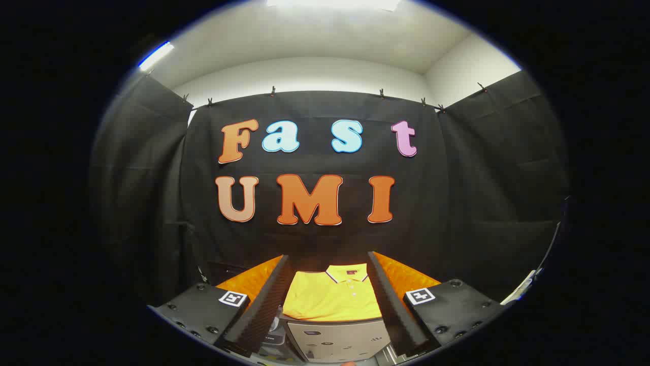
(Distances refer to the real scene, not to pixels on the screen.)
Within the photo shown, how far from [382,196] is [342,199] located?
0.24 m

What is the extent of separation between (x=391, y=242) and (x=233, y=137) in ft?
4.35

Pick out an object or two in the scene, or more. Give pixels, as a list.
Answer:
- washing machine [337, 340]
- yellow polo shirt [332, 300]
- black cloth wall [482, 204]

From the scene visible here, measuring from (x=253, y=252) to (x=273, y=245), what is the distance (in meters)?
0.17

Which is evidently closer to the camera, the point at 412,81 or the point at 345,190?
the point at 345,190

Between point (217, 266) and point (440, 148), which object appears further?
point (440, 148)

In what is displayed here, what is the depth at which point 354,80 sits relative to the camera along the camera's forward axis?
1.14 m

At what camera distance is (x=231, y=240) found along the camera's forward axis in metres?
0.87

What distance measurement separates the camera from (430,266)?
907 millimetres

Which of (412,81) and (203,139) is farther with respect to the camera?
(412,81)

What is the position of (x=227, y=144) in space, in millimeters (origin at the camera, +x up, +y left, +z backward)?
(319, 704, -936)

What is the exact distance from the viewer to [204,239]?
82.8cm

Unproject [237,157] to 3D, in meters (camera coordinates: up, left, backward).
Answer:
(0.207, 0.598, -0.932)

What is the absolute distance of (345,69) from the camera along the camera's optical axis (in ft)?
3.79

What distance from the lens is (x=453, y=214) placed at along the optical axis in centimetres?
93.1

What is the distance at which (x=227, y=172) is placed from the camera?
0.92m

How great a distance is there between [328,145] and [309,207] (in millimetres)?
441

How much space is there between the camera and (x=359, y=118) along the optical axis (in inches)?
39.76
